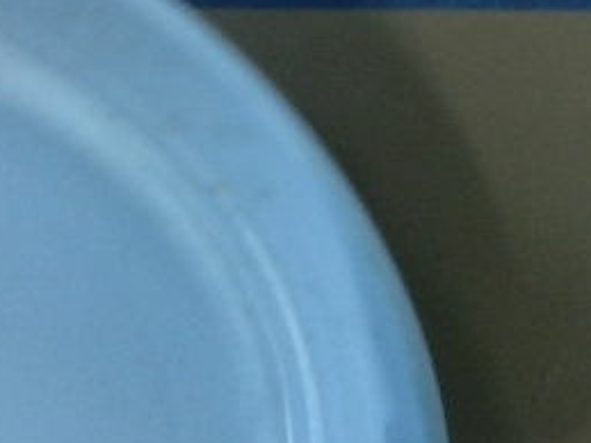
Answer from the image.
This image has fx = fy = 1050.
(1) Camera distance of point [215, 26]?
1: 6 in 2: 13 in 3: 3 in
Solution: 1
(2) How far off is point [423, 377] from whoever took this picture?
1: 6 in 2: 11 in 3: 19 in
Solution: 1
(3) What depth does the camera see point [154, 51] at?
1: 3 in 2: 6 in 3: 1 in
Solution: 2
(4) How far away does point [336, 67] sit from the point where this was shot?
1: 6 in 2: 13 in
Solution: 1
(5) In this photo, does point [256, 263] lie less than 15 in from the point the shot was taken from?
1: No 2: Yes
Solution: 2
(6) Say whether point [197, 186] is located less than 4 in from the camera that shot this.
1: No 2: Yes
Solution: 1
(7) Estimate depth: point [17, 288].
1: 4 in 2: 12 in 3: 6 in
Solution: 3
